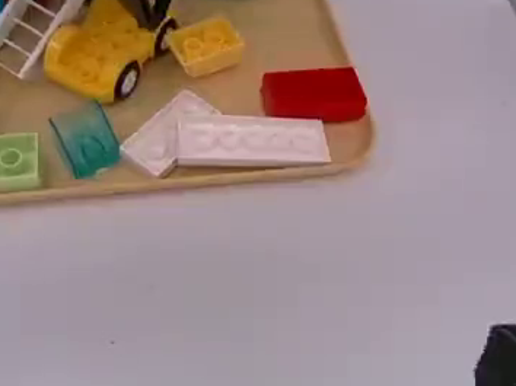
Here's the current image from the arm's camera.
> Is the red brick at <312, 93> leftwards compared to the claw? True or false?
False
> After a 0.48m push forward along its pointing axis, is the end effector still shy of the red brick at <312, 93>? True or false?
False
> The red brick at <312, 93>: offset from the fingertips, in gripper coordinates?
Right by 0.067m, down by 0.059m, forward by 0.289m
